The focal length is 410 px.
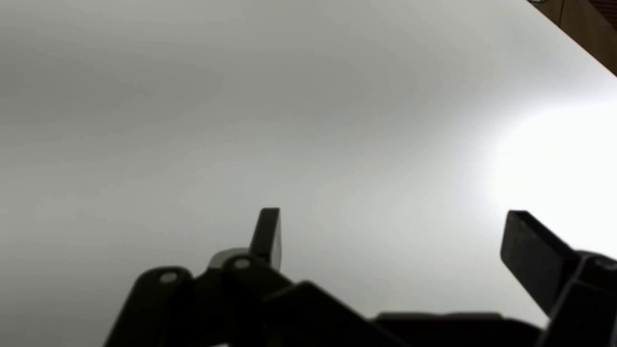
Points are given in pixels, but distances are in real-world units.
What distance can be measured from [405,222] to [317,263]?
0.393ft

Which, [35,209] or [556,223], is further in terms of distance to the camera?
[556,223]

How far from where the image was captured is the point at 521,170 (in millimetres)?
558

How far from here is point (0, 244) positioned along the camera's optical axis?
0.30 metres

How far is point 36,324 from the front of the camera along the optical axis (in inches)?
12.09

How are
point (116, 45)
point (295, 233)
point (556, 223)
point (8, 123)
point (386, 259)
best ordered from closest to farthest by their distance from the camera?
point (8, 123), point (116, 45), point (295, 233), point (386, 259), point (556, 223)

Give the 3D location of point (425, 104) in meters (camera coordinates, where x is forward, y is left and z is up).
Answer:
(0.478, -0.136, 0.080)

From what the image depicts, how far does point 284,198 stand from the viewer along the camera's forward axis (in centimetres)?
39.8

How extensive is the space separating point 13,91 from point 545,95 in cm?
61.7

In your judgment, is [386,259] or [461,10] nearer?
[386,259]

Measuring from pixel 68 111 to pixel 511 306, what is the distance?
1.836ft

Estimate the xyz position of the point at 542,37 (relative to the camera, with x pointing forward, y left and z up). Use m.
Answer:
(0.576, -0.329, 0.191)

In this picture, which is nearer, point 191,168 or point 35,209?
point 35,209

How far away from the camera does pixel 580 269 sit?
0.11m

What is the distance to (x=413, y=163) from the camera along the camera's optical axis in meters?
0.47

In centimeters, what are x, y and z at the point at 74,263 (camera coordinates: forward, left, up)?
(31.8, 17.8, -6.9)

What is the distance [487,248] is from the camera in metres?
0.53

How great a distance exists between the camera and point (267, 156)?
38.9cm

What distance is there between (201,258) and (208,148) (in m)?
0.10

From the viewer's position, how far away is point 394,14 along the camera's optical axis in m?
0.46

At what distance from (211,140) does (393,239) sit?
0.743ft

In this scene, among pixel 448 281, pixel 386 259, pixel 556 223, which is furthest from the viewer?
pixel 556 223

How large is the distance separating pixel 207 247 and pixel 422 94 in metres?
0.29
